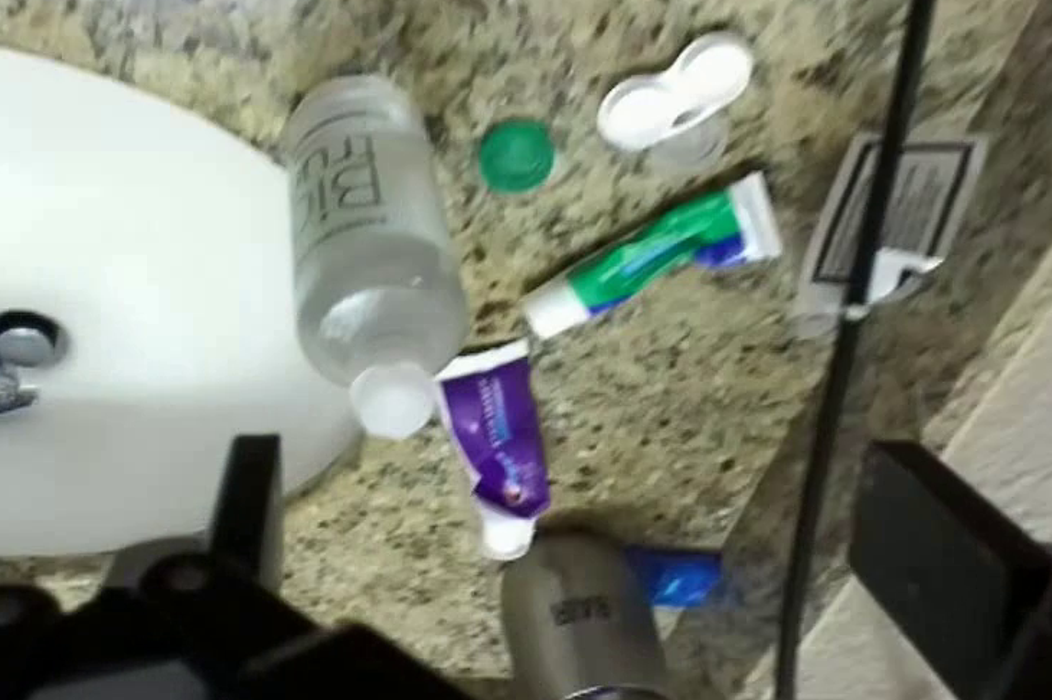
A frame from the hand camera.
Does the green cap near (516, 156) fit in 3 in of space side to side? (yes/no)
yes
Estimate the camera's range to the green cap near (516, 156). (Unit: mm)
The distance from the camera to the green cap near (516, 156) is 440 mm.
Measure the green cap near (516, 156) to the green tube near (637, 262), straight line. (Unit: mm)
Going straight from the green cap near (516, 156) to the green tube near (637, 262) covers 76 mm.
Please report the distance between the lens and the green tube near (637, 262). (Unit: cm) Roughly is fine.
The green tube near (637, 262) is at a depth of 47 cm.
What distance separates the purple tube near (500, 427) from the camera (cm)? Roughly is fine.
From the viewpoint of this photo, the purple tube near (500, 427) is 52 cm away.
